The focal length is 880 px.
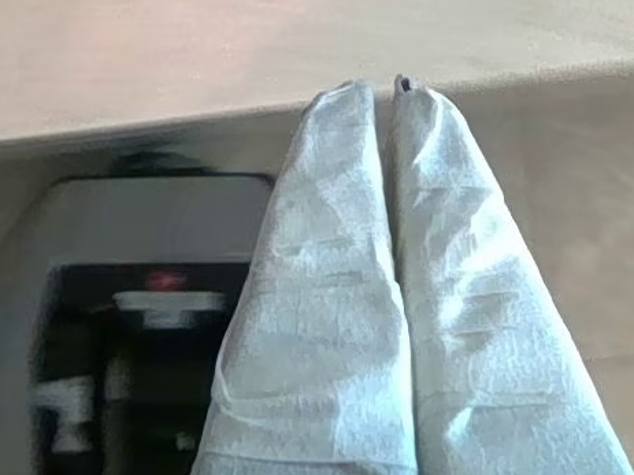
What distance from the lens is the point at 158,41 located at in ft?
1.303

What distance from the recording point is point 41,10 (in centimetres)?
40.3

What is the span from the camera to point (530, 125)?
39.1 cm

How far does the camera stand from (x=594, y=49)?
0.373m

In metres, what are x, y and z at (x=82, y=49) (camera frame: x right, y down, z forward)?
(-0.110, -0.088, 0.402)

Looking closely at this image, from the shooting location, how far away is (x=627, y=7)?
37.0cm

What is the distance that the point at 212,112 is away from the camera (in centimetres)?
39.8

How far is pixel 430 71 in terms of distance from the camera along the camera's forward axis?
38.4cm

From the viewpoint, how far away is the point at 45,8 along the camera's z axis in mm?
403

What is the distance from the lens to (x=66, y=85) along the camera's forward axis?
408 mm

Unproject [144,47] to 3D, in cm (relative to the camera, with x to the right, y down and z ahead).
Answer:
(-8.0, -8.8, 39.8)

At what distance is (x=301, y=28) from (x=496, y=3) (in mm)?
85

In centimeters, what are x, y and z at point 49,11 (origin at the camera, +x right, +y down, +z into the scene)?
(-12.6, -10.6, 40.3)
